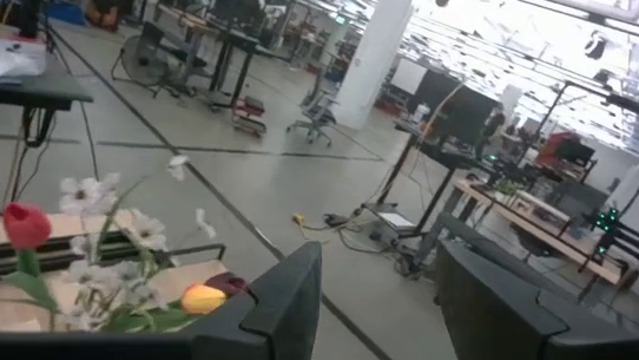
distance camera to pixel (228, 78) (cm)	515
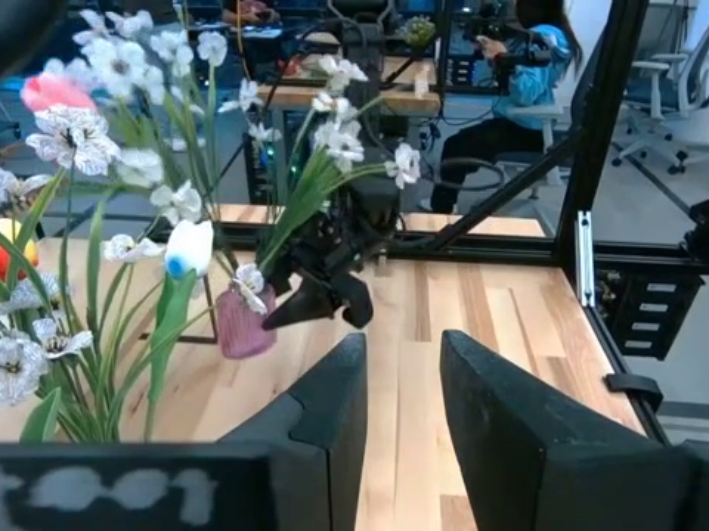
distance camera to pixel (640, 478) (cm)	4
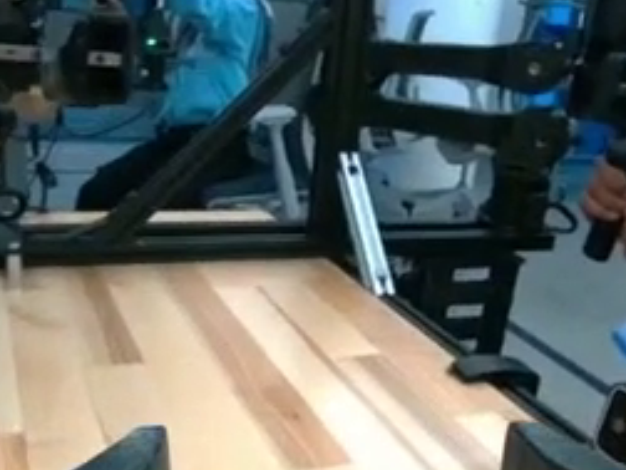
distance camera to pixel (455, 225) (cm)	94
